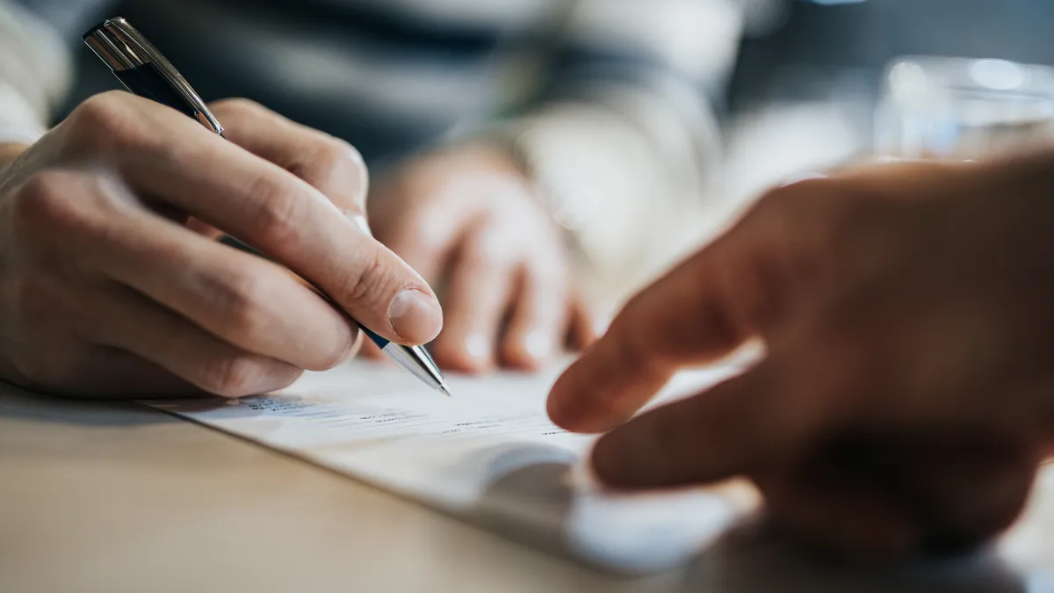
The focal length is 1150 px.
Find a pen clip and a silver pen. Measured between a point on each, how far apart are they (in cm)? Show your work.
Pen clip: pixel (144, 54), depth ~ 28.3 cm
Silver pen: pixel (184, 99), depth ~ 28.7 cm
Difference across the image ~ 1.4 cm
Depth difference = 28.7 - 28.3 = 0.4 cm
Straight-line distance = sqrt(difference across the image**2 + depth difference**2) = sqrt(1.4**2 + 0.4**2) = 1.5 cm
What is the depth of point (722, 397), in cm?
21.2
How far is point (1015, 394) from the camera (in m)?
0.200
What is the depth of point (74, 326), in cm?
28.3
